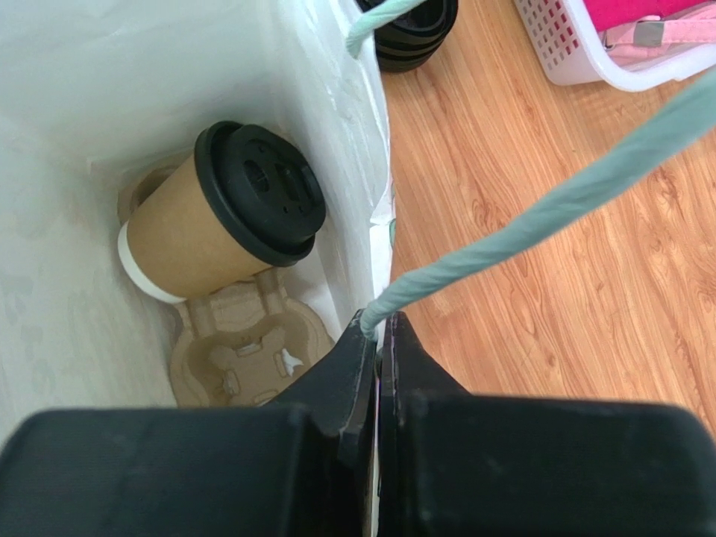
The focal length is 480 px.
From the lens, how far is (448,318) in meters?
0.41

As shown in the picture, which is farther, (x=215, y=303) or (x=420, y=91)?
(x=420, y=91)

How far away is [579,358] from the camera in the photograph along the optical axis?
0.43 meters

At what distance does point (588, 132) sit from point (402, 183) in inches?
7.48

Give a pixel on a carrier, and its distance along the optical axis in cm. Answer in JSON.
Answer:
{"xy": [243, 353], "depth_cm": 31.3}

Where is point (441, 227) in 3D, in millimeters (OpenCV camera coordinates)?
(72, -35, 410)

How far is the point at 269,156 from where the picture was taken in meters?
0.24

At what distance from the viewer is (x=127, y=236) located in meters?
0.27

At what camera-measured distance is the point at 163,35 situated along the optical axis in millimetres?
205

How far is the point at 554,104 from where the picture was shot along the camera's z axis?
432mm

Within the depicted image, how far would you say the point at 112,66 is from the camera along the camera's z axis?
21.4 centimetres

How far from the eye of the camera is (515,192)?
0.42m

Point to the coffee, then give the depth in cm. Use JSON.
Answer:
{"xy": [186, 240], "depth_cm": 24.2}

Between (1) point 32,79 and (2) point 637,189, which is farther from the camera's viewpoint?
(2) point 637,189

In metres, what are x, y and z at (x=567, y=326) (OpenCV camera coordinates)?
(0.193, 0.053, 0.432)

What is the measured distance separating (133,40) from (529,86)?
34.2 cm

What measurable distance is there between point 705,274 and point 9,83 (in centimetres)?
56.1

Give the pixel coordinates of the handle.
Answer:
(601, 179)

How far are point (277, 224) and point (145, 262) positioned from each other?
0.09 m

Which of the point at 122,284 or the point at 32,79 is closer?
the point at 32,79
